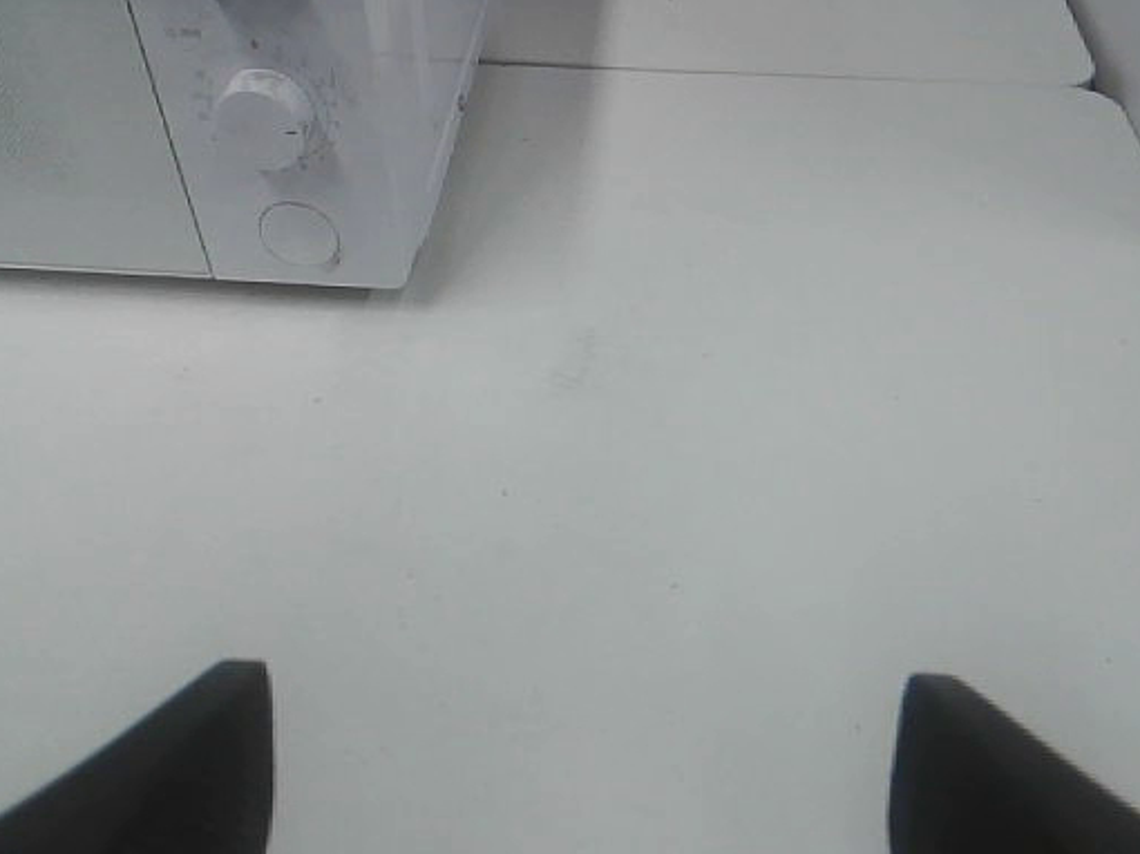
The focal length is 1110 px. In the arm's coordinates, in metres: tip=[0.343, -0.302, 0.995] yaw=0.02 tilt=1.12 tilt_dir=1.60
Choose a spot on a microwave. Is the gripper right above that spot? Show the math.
Microwave: at (164, 117)
Going straight down, the gripper lands: below the image
Error right in the image ≈ -0.174 m
Error up in the image ≈ 0.363 m
Image right, in the arm's axes = (cos(yaw), sin(yaw)) = (cos(0.02), sin(0.02)) = (1.000, 0.020)
Image up, in the arm's axes = (-sin(yaw), cos(yaw)) = (-0.020, 1.000)
Move = error right × image right + error up × image up = -0.174 × (1.000, 0.020) + 0.363 × (-0.020, 1.000) = (-0.181, 0.360) m
Goal = tip + move = (0.343, -0.302) + (-0.181, 0.360) = (0.162, 0.058) m
Distance to move = √((-0.181)² + 0.360²) = 0.403 m
Lined up (within 0.02 m)? 0.403 ≥ 0.02, so no
